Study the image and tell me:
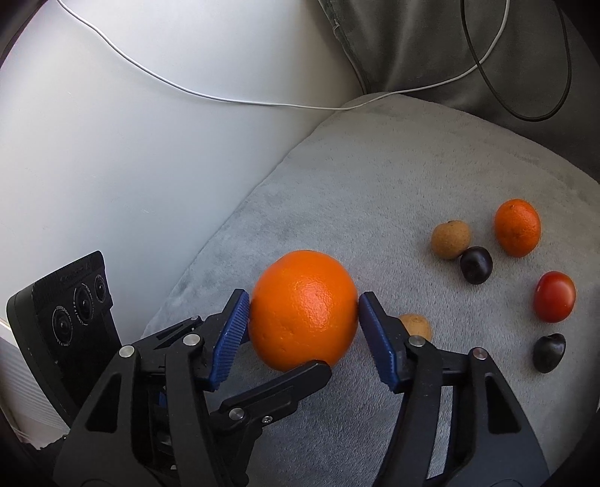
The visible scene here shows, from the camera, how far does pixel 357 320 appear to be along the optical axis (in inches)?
4.55

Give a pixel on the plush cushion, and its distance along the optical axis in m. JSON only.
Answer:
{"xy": [375, 187], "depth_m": 0.185}

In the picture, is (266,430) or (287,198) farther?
(287,198)

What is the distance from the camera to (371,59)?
21.7cm

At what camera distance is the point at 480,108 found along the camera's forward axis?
0.539ft

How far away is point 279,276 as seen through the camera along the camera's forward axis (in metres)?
0.116

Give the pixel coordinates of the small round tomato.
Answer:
(554,296)

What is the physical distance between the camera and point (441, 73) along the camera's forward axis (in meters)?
0.173

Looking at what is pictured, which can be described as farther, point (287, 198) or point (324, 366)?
point (287, 198)

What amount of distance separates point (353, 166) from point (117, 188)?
0.232 meters

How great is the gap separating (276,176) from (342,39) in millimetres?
199

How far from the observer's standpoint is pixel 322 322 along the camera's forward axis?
0.102 m

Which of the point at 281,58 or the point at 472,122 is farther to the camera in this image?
the point at 281,58

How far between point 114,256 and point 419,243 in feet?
0.954

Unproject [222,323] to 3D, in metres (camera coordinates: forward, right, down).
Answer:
(0.087, -0.033, 0.036)

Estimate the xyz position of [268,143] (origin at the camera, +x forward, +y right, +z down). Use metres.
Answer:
(0.256, -0.039, -0.110)

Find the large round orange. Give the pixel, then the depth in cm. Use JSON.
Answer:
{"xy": [304, 309], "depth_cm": 10.3}

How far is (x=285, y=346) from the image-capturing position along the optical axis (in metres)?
0.100

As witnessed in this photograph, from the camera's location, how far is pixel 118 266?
0.198 metres

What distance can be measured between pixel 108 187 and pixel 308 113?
0.247 meters
